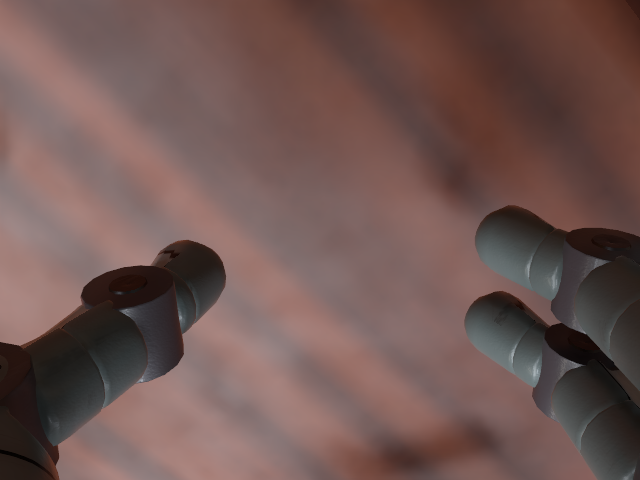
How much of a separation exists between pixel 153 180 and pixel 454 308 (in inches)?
4.27

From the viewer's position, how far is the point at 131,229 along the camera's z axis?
0.172 meters

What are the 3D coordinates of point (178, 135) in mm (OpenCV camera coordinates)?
(-43, -32, 157)

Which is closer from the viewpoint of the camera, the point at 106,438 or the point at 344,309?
the point at 344,309

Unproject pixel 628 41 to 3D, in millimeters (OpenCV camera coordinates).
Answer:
(83, -54, 138)

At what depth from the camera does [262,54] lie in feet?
0.477

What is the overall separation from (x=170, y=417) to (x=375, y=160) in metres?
0.133

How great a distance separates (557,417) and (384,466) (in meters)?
0.121

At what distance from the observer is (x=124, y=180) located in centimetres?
16.5

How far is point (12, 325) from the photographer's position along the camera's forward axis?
0.633ft

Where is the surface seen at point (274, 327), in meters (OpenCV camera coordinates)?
(-0.016, 0.031, 0.184)

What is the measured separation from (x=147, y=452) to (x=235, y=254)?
10.4 centimetres

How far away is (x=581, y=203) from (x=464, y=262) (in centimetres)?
3.9

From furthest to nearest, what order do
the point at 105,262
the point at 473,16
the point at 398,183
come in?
the point at 105,262
the point at 398,183
the point at 473,16

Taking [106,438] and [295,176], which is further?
[106,438]

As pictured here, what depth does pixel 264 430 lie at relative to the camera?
0.205 metres

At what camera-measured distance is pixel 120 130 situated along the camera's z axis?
158 millimetres

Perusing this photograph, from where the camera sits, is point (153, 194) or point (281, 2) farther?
point (153, 194)

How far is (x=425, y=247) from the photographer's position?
0.166 metres

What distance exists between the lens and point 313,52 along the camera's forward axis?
0.144 meters

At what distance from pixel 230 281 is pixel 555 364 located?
4.25 inches

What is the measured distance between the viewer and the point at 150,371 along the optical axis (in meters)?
0.106

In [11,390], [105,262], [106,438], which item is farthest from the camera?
[106,438]
